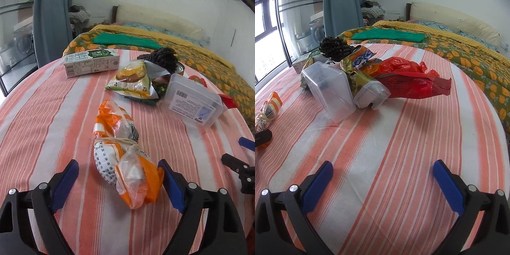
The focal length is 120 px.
Looking through the camera, the striped tablecloth @ column 40, row 117 is about 0.145 m away.
In this image, the depth of the milk carton @ column 91, row 63 is roughly 0.216 m.
The green-yellow snack packet @ column 132, row 80 appears at a camera distance of 0.171 m.
Along the camera's viewing axis, the orange-and-white bag @ column 120, row 157 is 0.090 m out.
